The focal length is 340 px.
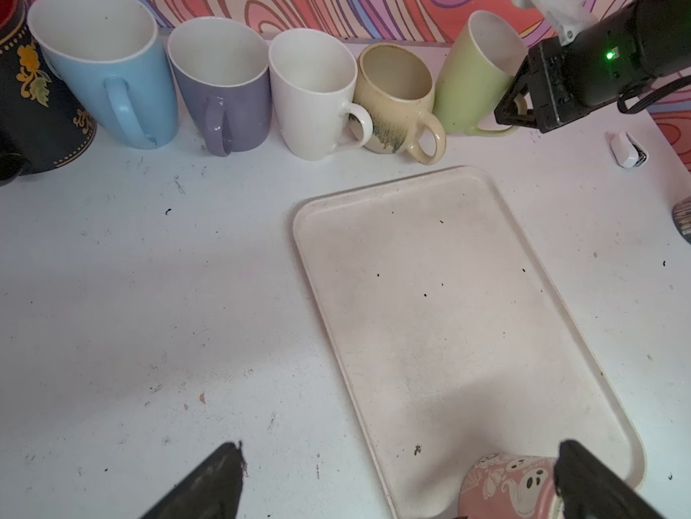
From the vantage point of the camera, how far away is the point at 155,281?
0.336 meters

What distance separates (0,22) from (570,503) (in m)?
0.438

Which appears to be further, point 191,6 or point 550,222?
point 191,6

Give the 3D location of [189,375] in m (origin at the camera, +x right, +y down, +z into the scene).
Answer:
(-0.127, 0.091, 0.306)

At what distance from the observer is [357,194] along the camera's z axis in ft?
1.275

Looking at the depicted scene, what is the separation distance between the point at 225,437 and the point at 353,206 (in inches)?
9.50

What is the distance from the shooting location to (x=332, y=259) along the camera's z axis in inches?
14.26

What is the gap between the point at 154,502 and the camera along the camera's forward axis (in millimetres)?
269

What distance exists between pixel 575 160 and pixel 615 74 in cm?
29.7

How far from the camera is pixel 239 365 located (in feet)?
1.027

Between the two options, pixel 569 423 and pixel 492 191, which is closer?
pixel 569 423

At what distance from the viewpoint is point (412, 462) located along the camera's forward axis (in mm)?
291

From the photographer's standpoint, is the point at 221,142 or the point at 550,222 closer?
the point at 221,142

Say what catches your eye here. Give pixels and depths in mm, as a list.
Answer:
- green mug [473, 76]: 341 mm

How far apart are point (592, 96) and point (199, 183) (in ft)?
1.235

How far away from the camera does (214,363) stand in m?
0.312

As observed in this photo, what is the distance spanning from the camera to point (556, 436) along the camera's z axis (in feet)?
1.021

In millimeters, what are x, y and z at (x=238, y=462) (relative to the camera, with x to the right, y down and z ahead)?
(-29, 53, 98)
